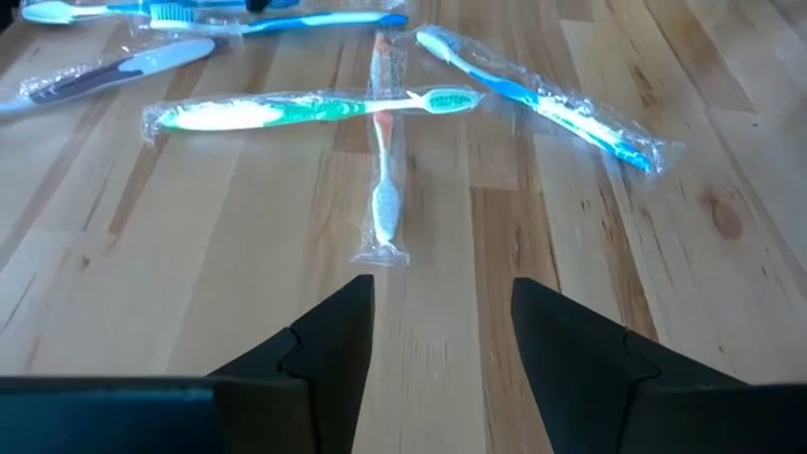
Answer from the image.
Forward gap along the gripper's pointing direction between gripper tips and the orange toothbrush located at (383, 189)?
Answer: 0.113 m.
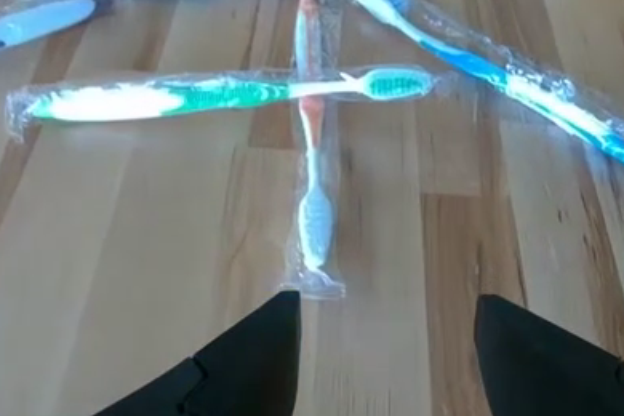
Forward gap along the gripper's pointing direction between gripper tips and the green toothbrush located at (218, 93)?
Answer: 0.153 m.
